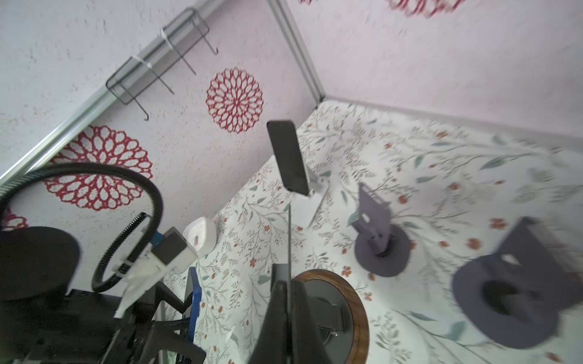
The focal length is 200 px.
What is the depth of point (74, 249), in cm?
15.8
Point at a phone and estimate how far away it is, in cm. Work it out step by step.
Pixel: (280, 128)
Edges: (279, 120), (296, 192)
Apparent size = √((296 − 279)² + (192 − 120)²) = 74 px
Physical size ≈ 14.4 cm
Depth = focal length × physical size / apparent size = 200 × 14.4 / 74 = 38.9 cm
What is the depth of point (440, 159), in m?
0.36
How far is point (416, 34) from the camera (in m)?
0.36
